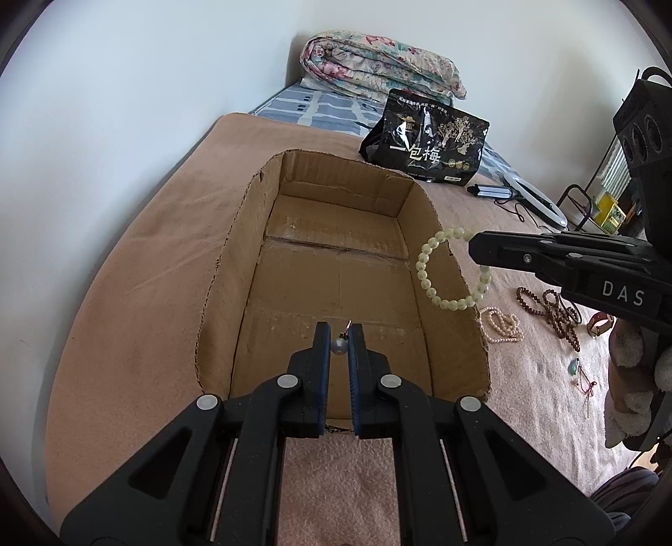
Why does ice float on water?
Ice floats because it is less dense than liquid water.
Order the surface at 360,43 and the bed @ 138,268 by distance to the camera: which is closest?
The bed @ 138,268
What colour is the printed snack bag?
The printed bag is mostly black.
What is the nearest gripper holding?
It is holding a small pearl piece with a thin metal hook or post.
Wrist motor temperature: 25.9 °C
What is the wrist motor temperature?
25.9 °C
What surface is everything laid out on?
Everything is laid out on a bed covered with a pinkish blanket.
